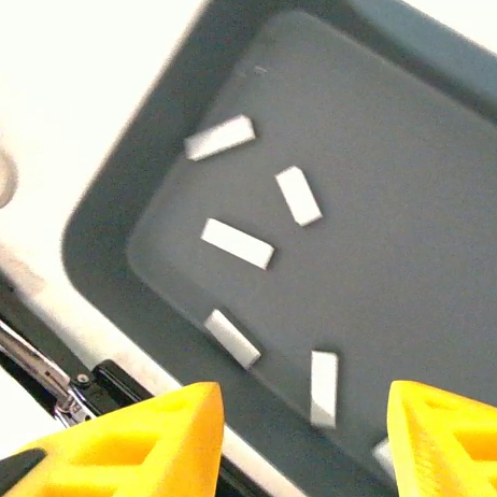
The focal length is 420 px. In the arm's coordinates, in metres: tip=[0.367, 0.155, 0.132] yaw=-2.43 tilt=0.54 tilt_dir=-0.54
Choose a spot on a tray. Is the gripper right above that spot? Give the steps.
Tray: pixel (99, 256)
Going straight down, the gripper lands at: (347, 327)
Error right in the image ≈ -0.126 m
Error up in the image ≈ 0.036 m
Image right, in the arm's axes = (cos(yaw), sin(yaw)) = (cos(-2.43), sin(-2.43)) = (-0.757, -0.653)
Image up, in the arm's axes = (-sin(yaw), cos(yaw)) = (0.653, -0.757)
Move = error right · image right + error up · image up = -0.126 · (-0.757, -0.653) + 0.036 · (0.653, -0.757) = (0.119, 0.055) m
Goal = tip + move = (0.367, 0.155) + (0.119, 0.055) = (0.486, 0.210) m
Distance to move = √(0.119² + 0.055²) = 0.131 m
Lined up (within 0.02 m)? 0.131 ≥ 0.02, so no
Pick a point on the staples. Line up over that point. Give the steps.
Staples: pixel (239, 245)
Going straight down, the gripper lands at: (347, 327)
Error right in the image ≈ -0.053 m
Error up in the image ≈ 0.041 m
Image right, in the arm's axes = (cos(yaw), sin(yaw)) = (cos(-2.43), sin(-2.43)) = (-0.757, -0.653)
Image up, in the arm's axes = (-sin(yaw), cos(yaw)) = (0.653, -0.757)
Move = error right · image right + error up · image up = -0.053 · (-0.757, -0.653) + 0.041 · (0.653, -0.757) = (0.067, 0.004) m
Goal = tip + move = (0.367, 0.155) + (0.067, 0.004) = (0.434, 0.159) m
Distance to move = √(0.067² + 0.004²) = 0.067 m
Lined up before moving (within 0.02 m)? 0.067 ≥ 0.02, so no
